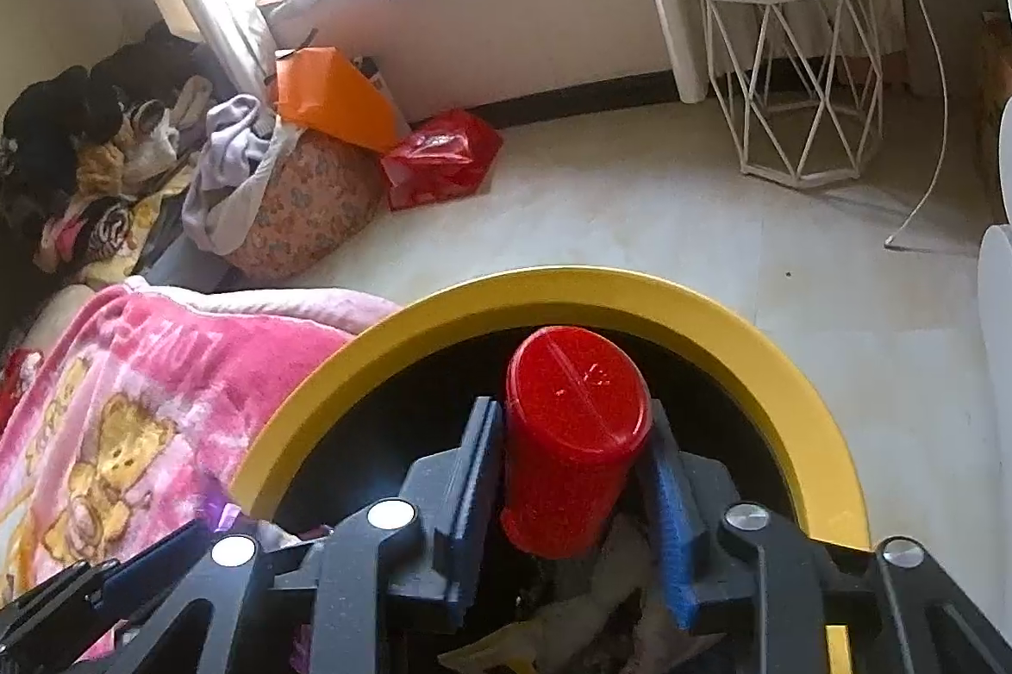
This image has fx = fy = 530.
Operator: Tell me if the red canister is wider than 1.2 centimetres.
Robot: Yes
